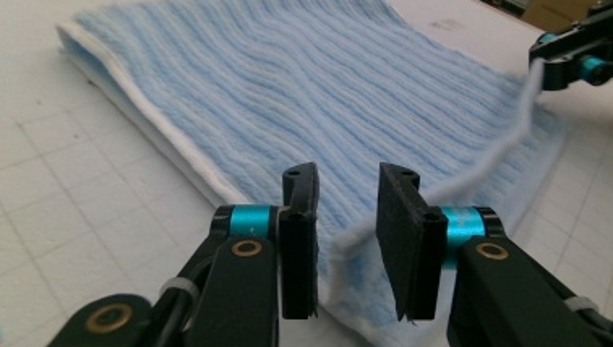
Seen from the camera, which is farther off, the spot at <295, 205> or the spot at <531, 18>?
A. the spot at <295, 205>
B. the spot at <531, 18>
B. the spot at <531, 18>
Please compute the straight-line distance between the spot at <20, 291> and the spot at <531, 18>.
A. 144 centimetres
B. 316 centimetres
B. 316 centimetres
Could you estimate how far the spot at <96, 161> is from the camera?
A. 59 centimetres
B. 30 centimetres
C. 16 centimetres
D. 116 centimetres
C. 16 centimetres
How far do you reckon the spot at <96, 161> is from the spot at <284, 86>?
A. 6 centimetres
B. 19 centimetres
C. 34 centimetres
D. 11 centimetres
D. 11 centimetres
